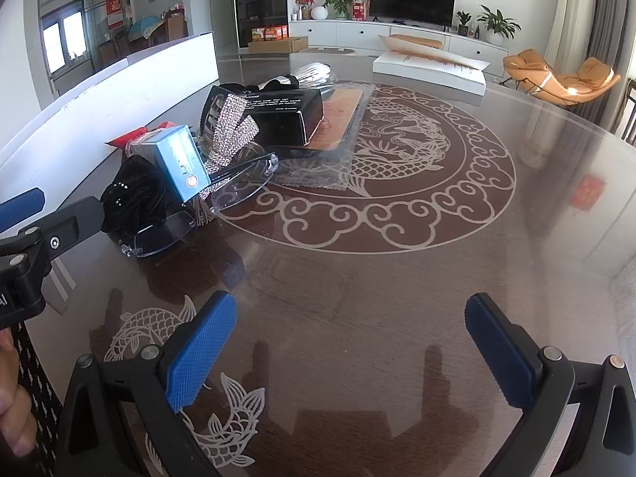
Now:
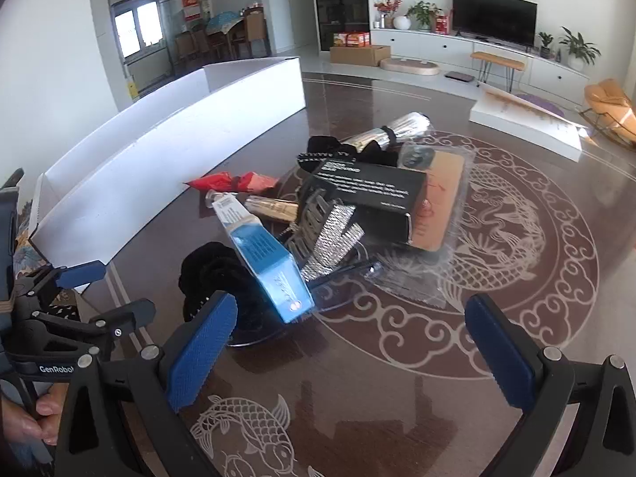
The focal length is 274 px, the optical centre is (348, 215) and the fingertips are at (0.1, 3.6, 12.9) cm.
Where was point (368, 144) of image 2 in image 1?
[270, 82]
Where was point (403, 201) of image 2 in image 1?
[296, 106]
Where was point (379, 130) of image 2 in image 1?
[281, 76]
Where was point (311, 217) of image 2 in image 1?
[211, 120]
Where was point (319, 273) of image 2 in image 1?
[219, 165]
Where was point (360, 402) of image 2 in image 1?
[268, 288]
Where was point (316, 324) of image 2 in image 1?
[221, 224]
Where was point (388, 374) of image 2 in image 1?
[295, 255]
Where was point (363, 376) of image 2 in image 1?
[269, 262]
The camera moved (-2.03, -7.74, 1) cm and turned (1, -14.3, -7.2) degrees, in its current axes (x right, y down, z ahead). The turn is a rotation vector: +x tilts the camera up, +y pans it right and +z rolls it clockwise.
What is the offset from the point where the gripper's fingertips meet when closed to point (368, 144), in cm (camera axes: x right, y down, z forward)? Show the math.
Match in image 1: (270, 82)
Lens distortion: too large to triangulate
Depth by eye ≈ 27.9 cm
Right of the camera ≈ 2.2 cm
Down from the camera ≈ -7.4 cm
Offset = (right, down, depth) - fingertips = (2.2, -7.4, 27.9) - (0.1, 3.6, 12.9) = (2.1, -11.0, 15.0) cm
Would closing now pinch that exact spot? no
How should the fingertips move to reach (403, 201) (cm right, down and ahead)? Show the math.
Match in image 1: (296, 106)
Lens distortion: too large to triangulate
Depth by eye ≈ 20.2 cm
Right of the camera = (x - centre x) × depth / focal length = (403 - 348) × 20.2 / 274 = 4.1 cm
Down from the camera = (y - centre y) × depth / focal length = (201 - 215) × 20.2 / 274 = -1.0 cm
Offset = (right, down, depth) - fingertips = (4.1, -1.0, 20.2) - (0.1, 3.6, 12.9) = (4.0, -4.6, 7.3) cm
Would closing now pinch that exact spot? no
